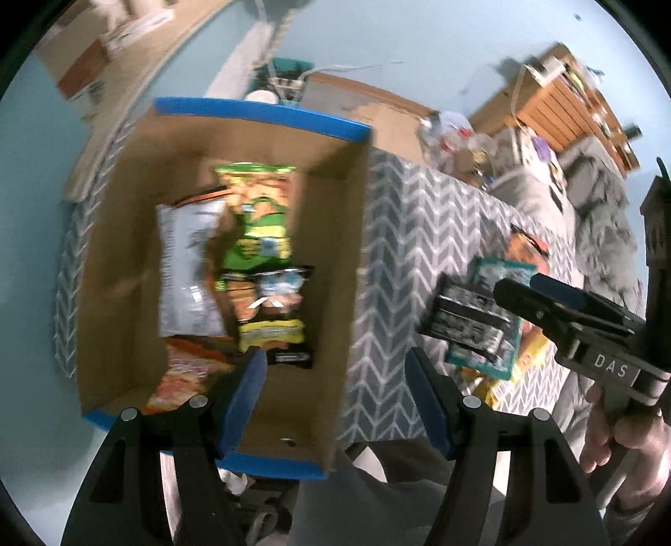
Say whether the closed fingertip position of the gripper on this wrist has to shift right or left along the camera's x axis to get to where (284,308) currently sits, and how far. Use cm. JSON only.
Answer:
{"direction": "left", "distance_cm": 4.4}

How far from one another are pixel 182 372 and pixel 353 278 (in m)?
0.173

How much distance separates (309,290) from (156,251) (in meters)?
0.185

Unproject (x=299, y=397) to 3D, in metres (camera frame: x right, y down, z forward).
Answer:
(-0.037, 0.124, 0.259)

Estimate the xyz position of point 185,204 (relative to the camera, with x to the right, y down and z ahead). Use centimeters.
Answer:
(-13.7, -7.3, 20.3)

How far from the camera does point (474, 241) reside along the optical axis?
34.4cm

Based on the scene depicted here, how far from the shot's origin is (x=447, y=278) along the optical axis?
318 mm

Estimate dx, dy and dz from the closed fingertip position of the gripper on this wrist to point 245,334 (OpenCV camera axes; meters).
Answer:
(-0.079, 0.011, 0.089)

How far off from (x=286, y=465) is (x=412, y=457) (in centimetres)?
39.0

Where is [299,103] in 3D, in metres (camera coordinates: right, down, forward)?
(-0.164, -0.869, 1.017)

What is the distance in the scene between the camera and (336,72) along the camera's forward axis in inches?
39.33

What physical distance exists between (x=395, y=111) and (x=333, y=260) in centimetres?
132.1

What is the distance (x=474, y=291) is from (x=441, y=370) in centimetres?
11.4

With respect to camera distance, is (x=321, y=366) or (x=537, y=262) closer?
(x=321, y=366)

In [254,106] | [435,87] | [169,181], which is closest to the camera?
[254,106]

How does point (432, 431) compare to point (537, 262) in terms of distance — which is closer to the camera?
point (432, 431)

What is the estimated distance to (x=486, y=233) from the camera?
35.3 centimetres

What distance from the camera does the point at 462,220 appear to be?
1.121 ft

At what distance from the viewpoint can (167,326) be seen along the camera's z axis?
0.206 metres

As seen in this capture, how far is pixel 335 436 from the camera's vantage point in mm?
165

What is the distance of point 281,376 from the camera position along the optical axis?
26.0cm

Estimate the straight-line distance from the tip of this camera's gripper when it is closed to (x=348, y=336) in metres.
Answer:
0.050

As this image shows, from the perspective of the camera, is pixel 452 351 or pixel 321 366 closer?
pixel 321 366

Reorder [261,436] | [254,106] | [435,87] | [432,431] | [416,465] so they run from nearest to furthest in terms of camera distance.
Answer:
[432,431], [254,106], [261,436], [416,465], [435,87]

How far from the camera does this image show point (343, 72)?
99.9 cm

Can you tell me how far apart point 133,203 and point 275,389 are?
24.6 cm

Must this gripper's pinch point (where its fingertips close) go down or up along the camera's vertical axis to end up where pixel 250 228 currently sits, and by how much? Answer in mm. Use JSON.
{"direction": "up", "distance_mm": 84}
